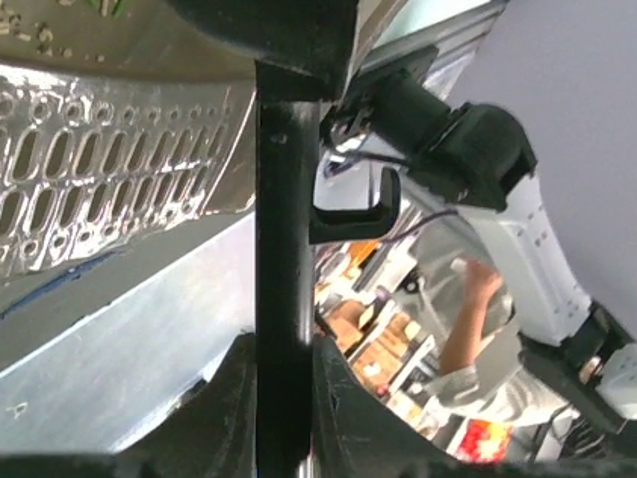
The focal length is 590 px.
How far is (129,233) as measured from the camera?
0.197 metres

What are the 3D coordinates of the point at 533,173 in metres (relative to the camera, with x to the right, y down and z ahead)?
(0.185, -0.057, 0.521)

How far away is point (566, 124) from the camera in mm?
775

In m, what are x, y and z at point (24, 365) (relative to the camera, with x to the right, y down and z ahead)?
(-0.180, 0.078, 0.352)

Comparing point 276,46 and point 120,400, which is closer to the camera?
point 276,46

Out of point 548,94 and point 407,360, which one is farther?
point 407,360

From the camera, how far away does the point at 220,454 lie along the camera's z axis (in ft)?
0.249

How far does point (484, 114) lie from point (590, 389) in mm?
317

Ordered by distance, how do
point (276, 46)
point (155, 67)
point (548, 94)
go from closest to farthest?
point (276, 46) → point (155, 67) → point (548, 94)

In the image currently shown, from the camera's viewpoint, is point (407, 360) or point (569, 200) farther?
point (407, 360)

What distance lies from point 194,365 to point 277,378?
635mm

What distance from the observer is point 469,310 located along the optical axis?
1.488 meters

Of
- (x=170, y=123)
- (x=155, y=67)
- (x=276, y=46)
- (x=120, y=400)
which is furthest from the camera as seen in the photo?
(x=120, y=400)

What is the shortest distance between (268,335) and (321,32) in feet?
0.186

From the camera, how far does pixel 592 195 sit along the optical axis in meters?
0.794

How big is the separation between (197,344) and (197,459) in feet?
2.005

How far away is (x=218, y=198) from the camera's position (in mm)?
232

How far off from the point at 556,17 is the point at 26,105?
733mm

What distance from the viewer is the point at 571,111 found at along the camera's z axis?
0.765m

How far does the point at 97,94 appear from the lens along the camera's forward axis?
151mm

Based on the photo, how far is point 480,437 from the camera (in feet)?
13.329

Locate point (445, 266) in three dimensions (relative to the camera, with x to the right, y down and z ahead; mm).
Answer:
(342, 77, 1612)

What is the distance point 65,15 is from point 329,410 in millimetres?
187
